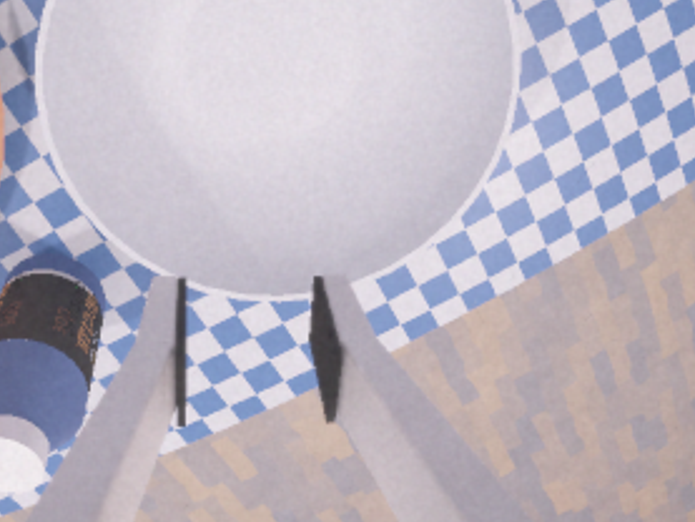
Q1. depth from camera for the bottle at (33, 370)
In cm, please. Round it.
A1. 29 cm.

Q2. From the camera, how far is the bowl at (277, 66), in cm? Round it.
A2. 33 cm.

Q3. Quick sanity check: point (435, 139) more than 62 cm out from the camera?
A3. No.

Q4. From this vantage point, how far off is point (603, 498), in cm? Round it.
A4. 149 cm.

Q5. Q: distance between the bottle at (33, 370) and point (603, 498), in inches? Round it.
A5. 56 in.

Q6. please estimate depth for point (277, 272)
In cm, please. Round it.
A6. 34 cm.

